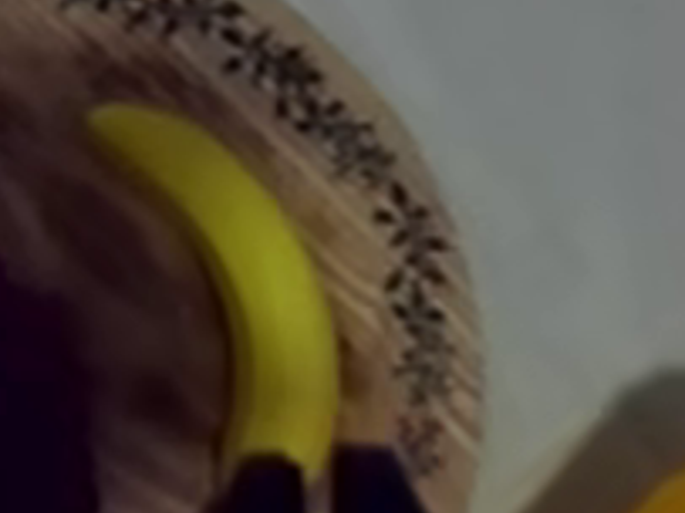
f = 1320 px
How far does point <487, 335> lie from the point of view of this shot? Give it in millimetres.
The depth is 459 millimetres.
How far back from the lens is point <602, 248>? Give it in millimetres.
478 millimetres from the camera.
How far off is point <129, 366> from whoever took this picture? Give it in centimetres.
The camera is 42.3 centimetres from point <129, 366>.
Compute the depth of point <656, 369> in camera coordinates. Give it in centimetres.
About 47.6 centimetres.
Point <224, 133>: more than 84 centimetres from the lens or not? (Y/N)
N
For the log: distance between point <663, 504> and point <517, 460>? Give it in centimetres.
About 6.9 centimetres apart.
